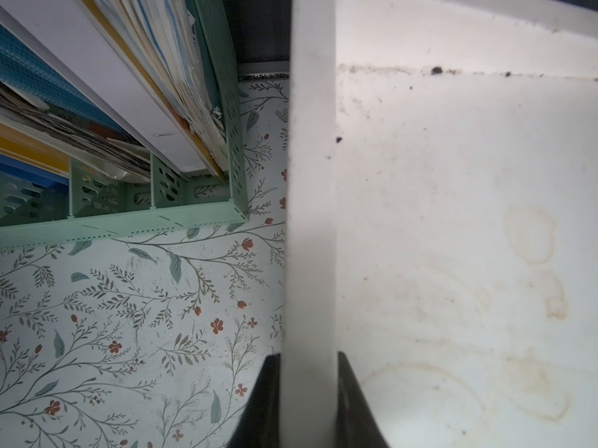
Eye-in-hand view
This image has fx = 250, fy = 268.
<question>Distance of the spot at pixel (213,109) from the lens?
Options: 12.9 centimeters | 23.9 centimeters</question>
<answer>23.9 centimeters</answer>
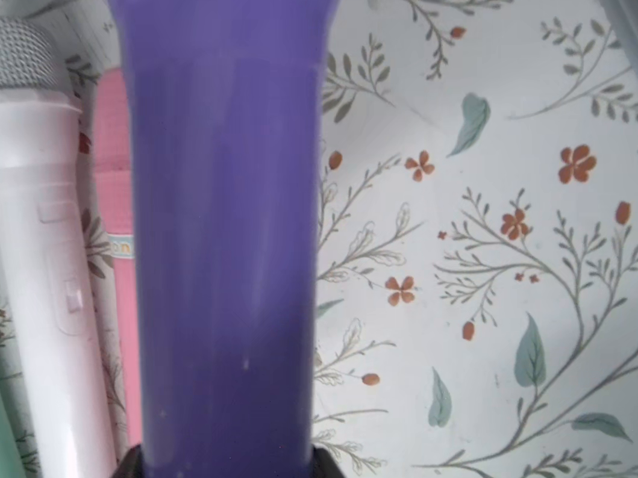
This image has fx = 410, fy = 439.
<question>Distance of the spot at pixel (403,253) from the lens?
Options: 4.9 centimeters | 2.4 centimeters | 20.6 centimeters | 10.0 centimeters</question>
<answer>20.6 centimeters</answer>
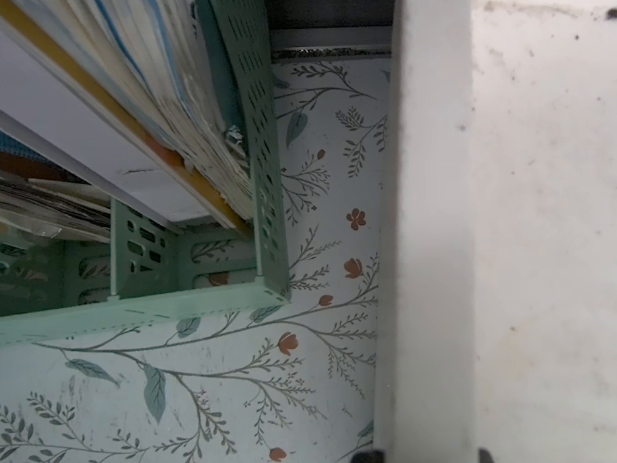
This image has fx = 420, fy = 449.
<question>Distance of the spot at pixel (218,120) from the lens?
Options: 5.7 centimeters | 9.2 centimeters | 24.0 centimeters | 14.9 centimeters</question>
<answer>24.0 centimeters</answer>
